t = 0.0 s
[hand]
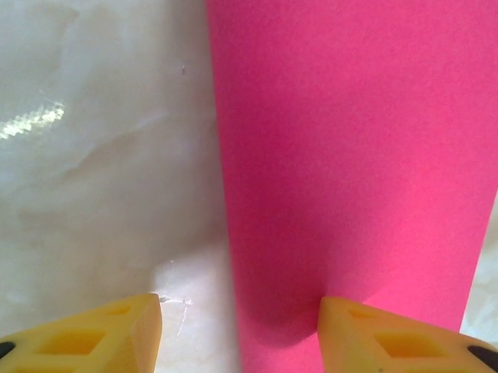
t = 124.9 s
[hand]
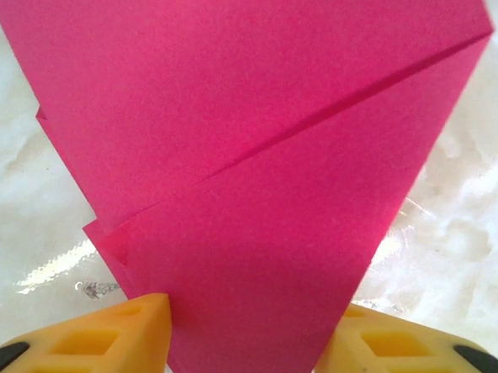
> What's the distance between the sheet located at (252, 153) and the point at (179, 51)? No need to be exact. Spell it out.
Three centimetres.
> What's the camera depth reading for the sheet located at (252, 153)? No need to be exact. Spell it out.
Seven centimetres.
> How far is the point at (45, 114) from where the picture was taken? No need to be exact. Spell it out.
Nine centimetres.
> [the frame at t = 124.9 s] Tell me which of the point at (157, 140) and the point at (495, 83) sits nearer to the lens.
The point at (157, 140).
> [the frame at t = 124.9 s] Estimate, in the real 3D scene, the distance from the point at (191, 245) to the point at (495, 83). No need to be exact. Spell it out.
Eleven centimetres.
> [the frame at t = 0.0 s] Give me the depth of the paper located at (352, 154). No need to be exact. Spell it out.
Ten centimetres.
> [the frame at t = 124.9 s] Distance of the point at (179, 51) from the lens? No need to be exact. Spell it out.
Seven centimetres.
